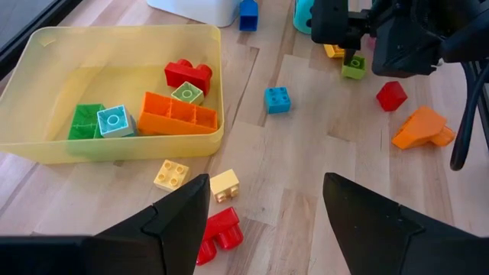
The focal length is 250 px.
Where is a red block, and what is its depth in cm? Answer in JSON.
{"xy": [180, 72], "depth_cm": 35.2}
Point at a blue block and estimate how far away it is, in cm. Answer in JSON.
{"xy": [277, 100], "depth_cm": 35.5}
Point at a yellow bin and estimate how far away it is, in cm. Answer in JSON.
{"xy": [94, 64], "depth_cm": 39.2}
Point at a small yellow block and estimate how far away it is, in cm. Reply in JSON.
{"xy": [225, 182], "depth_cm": 28.0}
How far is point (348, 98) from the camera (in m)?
0.388
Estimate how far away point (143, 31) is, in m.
0.356
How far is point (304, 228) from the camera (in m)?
0.291
